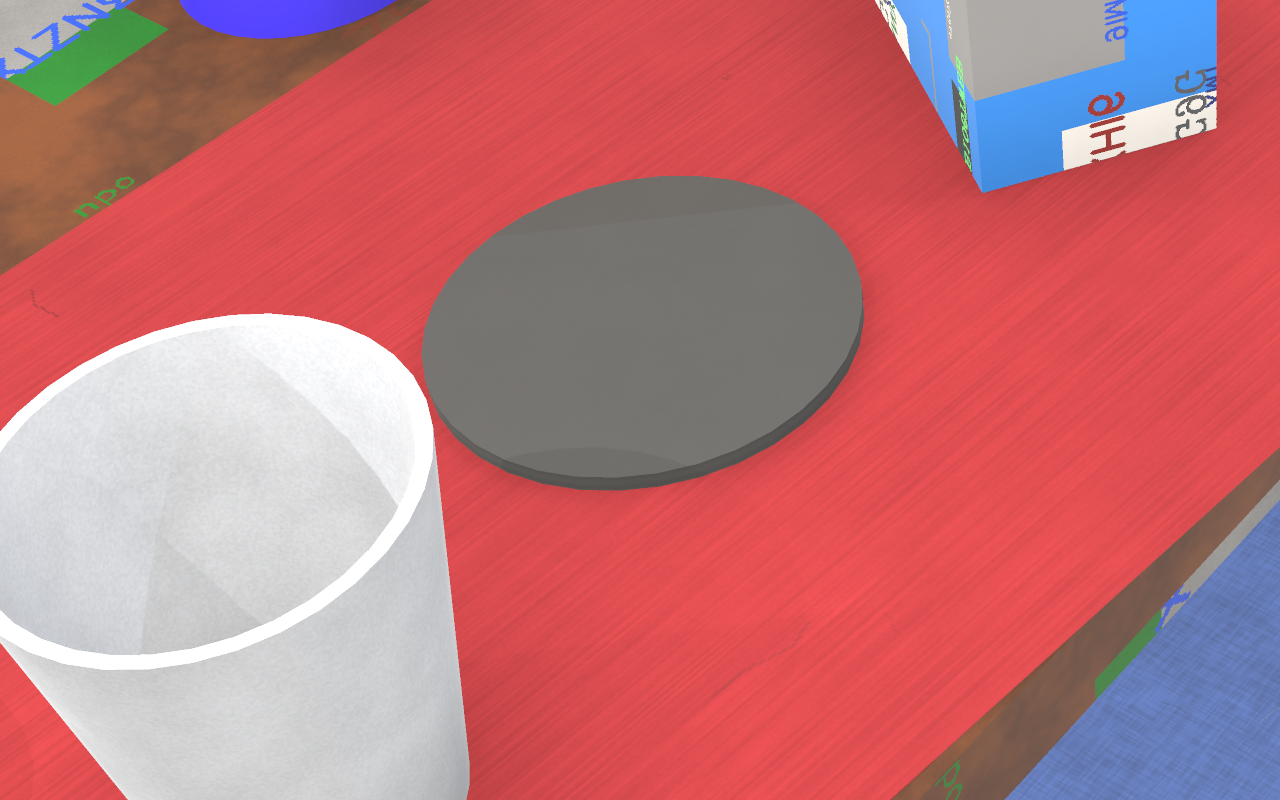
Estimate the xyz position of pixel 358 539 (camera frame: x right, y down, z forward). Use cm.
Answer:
(-5.3, 2.6, 45.7)

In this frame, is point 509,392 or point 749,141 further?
point 749,141

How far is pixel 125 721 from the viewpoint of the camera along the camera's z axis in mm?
393

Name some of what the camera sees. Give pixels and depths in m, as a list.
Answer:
- coaster [643, 333]: 0.541 m

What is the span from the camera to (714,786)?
0.453 m

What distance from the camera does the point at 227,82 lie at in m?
0.646

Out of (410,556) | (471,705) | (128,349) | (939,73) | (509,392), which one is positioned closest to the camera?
(410,556)

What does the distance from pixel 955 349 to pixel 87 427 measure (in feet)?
0.626

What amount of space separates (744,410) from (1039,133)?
100 millimetres

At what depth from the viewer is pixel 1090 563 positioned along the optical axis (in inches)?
18.78

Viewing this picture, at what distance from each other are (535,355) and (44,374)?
4.72 inches

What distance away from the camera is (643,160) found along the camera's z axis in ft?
1.944

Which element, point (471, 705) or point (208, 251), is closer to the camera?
point (471, 705)

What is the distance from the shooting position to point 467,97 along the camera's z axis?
2.045ft

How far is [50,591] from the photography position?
431mm

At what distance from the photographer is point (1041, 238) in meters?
0.548

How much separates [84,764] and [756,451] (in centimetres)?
15.1

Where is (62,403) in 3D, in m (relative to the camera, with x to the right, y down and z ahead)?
(-0.102, 0.001, 0.430)
